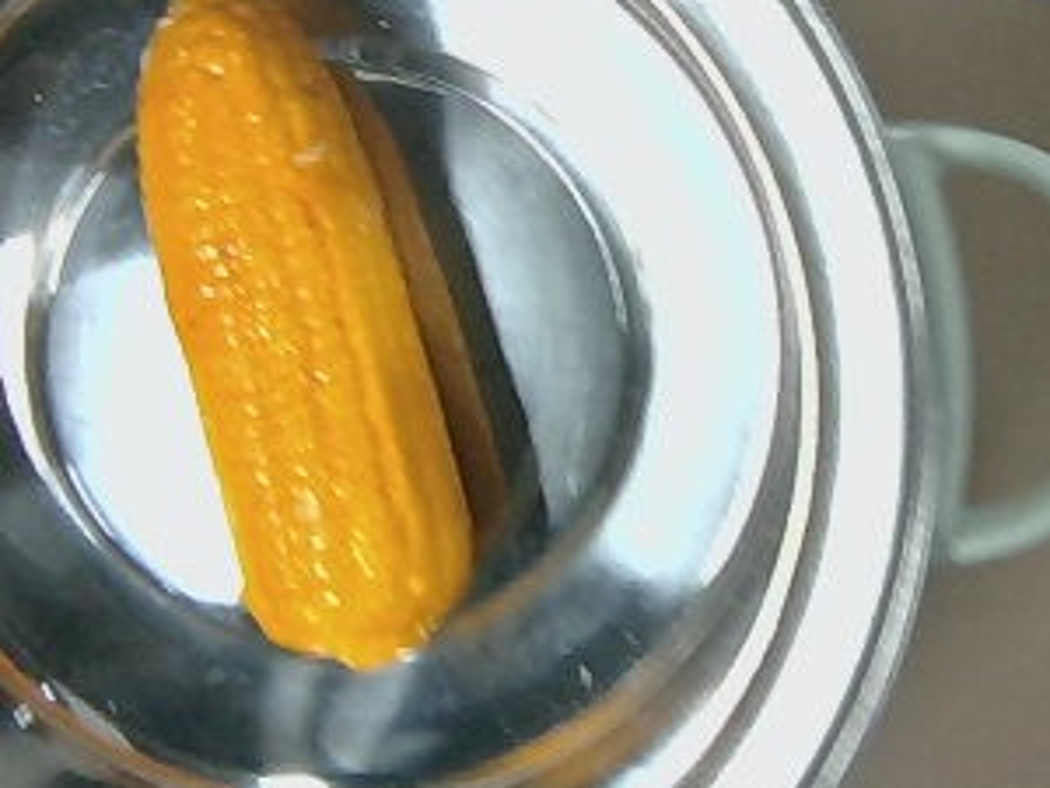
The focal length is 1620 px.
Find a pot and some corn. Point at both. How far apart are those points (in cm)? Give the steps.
Pot: at (838, 320), depth ≈ 25.4 cm
Corn: at (299, 327), depth ≈ 30.1 cm
Gap across the image ≈ 9.8 cm
Depth gap = 30.1 - 25.4 = 4.7 cm
Distance = √(gap across the image² + depth gap²) = √(9.8² + 4.7²) = 10.9 cm
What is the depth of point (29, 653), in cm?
32.3
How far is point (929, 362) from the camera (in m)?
0.252
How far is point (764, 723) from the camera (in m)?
0.258
